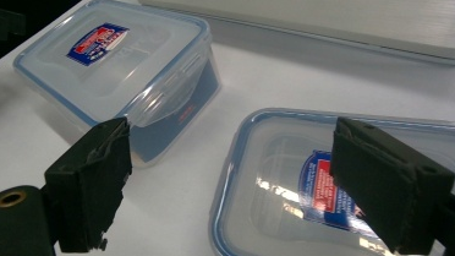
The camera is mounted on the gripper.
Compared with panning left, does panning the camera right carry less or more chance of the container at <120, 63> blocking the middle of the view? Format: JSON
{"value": "less"}
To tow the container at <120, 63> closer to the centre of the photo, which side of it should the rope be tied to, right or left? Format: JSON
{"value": "right"}
